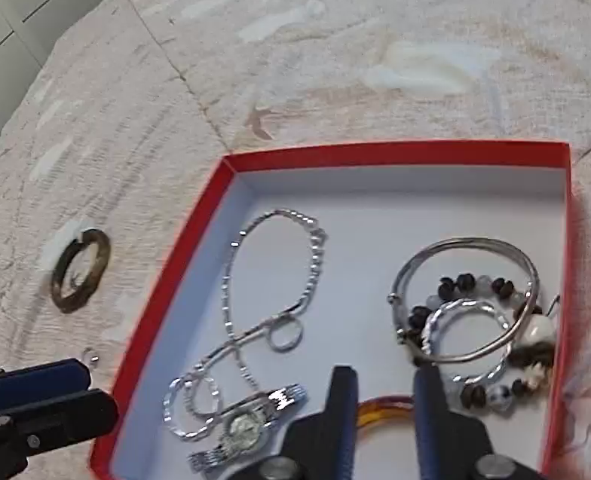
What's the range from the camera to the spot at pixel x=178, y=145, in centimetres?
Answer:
40.8cm
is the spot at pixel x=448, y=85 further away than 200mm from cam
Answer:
yes
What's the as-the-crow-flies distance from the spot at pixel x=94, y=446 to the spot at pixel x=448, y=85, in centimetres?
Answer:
30.2cm
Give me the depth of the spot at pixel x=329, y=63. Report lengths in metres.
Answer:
0.378m
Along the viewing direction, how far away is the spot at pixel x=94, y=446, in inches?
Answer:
8.2in
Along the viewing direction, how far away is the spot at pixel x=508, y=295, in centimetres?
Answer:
18.6cm
